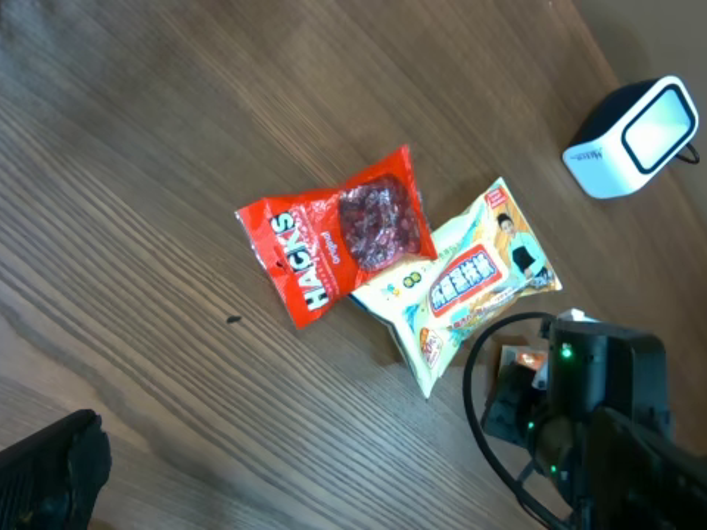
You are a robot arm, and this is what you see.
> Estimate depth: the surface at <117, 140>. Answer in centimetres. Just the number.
35.7
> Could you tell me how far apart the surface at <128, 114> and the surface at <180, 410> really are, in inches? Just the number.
9.5
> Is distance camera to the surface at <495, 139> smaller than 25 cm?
No
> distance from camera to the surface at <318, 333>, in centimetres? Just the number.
44.8
